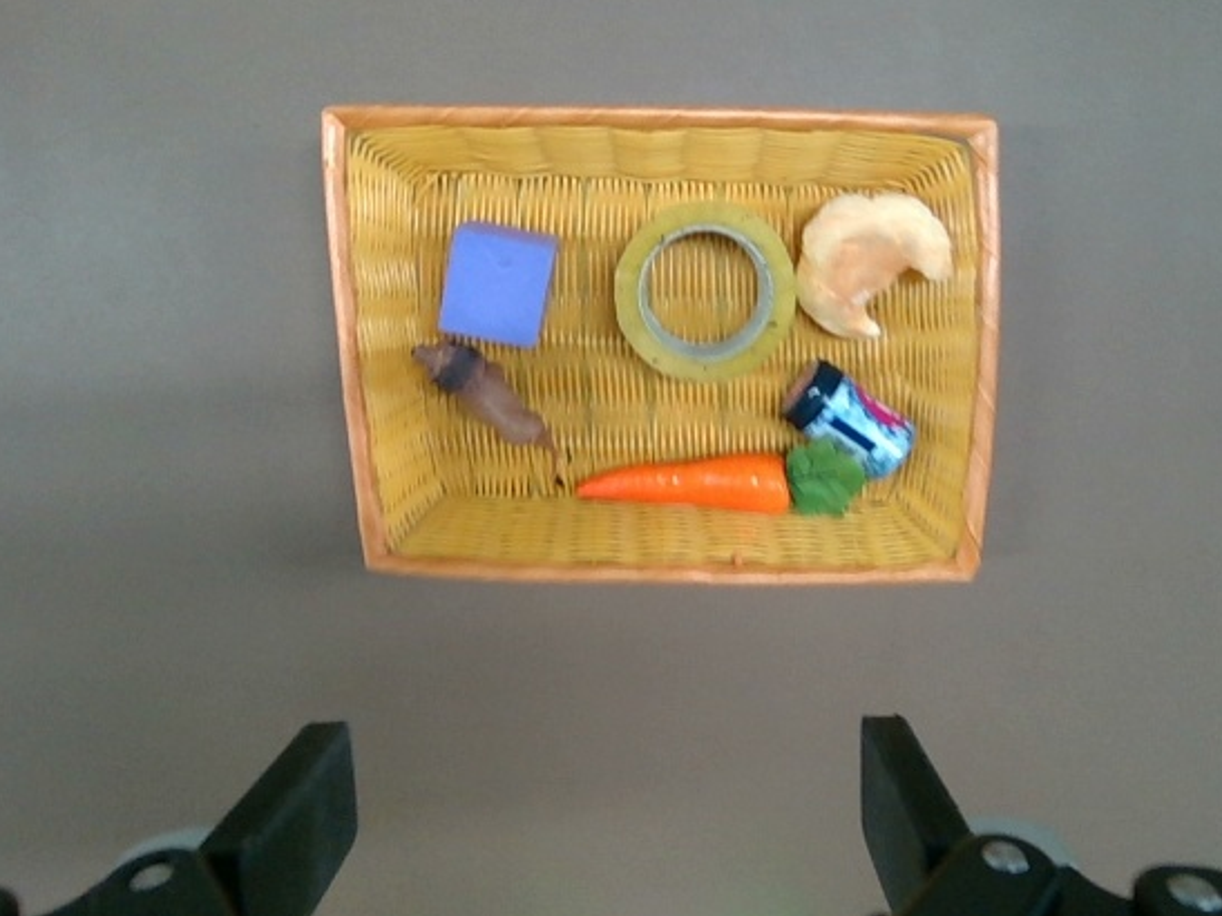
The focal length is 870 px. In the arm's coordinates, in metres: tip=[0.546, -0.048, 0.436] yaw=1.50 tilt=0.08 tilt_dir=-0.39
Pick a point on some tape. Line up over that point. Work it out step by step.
Tape: pixel (673, 356)
Going straight down, the gripper lands at: (659, 384)
Error right in the image ≈ 0.010 m
Error up in the image ≈ 0.025 m
Image right, in the arm's axes = (cos(yaw), sin(yaw)) = (cos(1.50), sin(1.50)) = (0.071, 0.997)
Image up, in the arm's axes = (-sin(yaw), cos(yaw)) = (-0.997, 0.071)
Move = error right * image right + error up * image up = 0.010 * (0.071, 0.997) + 0.025 * (-0.997, 0.071) = (-0.024, 0.012) m
Target = tip + move = (0.546, -0.048) + (-0.024, 0.012) = (0.522, -0.036) m
Distance to move = sqrt((-0.024)^2 + 0.012^2) = 0.027 m
Lined up already (within 0.02 m)? 0.027 >= 0.02, so no
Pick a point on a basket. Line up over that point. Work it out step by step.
Basket: pixel (465, 503)
Going straight down, the gripper lands at: (659, 384)
Error right in the image ≈ -0.132 m
Error up in the image ≈ -0.079 m
Image right, in the arm's axes = (cos(yaw), sin(yaw)) = (cos(1.50), sin(1.50)) = (0.071, 0.997)
Image up, in the arm's axes = (-sin(yaw), cos(yaw)) = (-0.997, 0.071)
Move = error right * image right + error up * image up = -0.132 * (0.071, 0.997) + (-0.079) * (-0.997, 0.071) = (0.069, -0.137) m
Target = tip + move = (0.546, -0.048) + (0.069, -0.137) = (0.615, -0.185) m
Distance to move = sqrt(0.069^2 + (-0.137)^2) = 0.153 m
Lined up already (within 0.02 m)? 0.153 >= 0.02, so no
